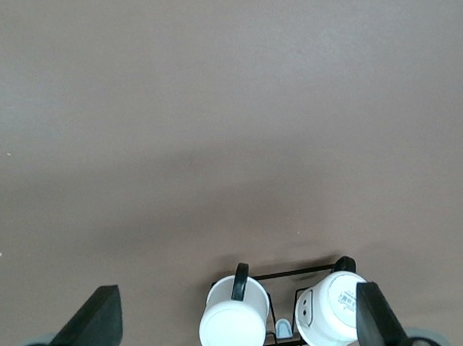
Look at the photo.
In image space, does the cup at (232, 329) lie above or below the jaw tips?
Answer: Below
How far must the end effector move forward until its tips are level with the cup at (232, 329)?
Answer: 33.4 centimetres
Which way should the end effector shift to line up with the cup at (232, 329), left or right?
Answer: Left
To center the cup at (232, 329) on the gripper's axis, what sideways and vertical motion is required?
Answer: 2.9 centimetres left; 22.1 centimetres down
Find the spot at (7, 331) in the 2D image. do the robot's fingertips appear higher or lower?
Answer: Higher
